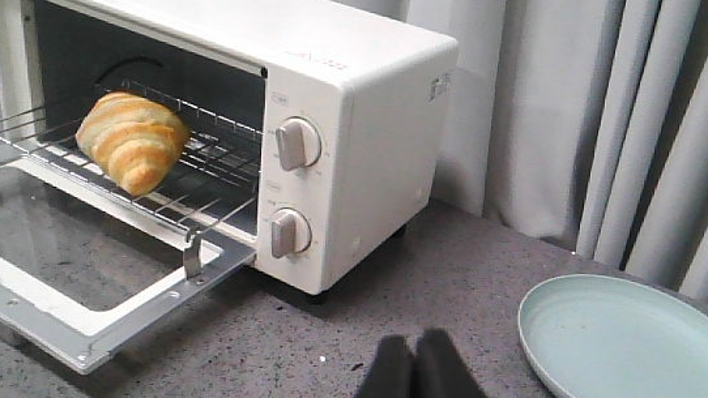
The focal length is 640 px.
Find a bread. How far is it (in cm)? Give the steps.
Location: (131, 135)
Opposite edges: (93, 108), (171, 168)
Size in the image = sqrt((171 - 93)^2 + (168 - 108)^2) = 98 px
Real size: about 8.5 cm
Depth = focal length * real size / size in the image = 640 * 8.5 / 98 = 55.5 cm
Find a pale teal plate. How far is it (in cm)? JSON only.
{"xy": [632, 358], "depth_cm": 54.9}
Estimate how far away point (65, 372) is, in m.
0.44
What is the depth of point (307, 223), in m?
0.48
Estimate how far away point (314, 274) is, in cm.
50.3
